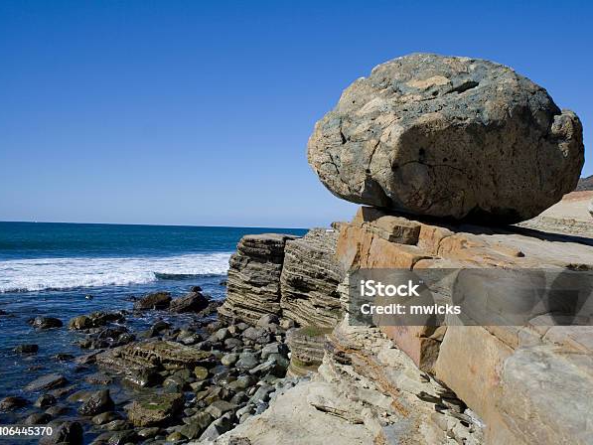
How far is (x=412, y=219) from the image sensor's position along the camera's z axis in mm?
7792

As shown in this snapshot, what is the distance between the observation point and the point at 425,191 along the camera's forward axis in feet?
24.0

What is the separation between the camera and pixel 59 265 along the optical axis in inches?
1687

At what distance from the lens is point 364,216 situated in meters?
8.59

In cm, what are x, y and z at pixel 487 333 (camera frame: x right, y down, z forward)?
(175, 102, 424)

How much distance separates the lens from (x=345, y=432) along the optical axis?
25.3ft

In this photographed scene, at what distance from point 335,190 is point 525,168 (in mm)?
3230

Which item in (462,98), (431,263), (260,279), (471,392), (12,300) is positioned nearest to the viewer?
(471,392)

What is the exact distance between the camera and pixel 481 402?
4.21 metres

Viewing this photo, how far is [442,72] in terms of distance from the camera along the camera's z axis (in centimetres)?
782

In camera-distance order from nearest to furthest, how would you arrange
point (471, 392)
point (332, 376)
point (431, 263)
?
point (471, 392) → point (431, 263) → point (332, 376)

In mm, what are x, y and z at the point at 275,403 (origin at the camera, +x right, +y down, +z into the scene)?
(-439, 3812, 9685)

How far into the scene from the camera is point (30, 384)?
13.9 metres

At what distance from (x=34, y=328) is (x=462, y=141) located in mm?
20940

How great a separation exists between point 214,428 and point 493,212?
8.12m

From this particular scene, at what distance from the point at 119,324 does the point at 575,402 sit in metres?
22.6

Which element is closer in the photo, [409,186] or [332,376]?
[409,186]

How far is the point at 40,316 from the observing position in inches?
895

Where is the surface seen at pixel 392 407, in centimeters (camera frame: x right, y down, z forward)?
(144, 278, 692)

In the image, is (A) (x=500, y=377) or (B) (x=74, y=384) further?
(B) (x=74, y=384)

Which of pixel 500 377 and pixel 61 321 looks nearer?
pixel 500 377

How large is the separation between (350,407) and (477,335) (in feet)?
14.3

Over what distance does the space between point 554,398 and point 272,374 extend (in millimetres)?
13561
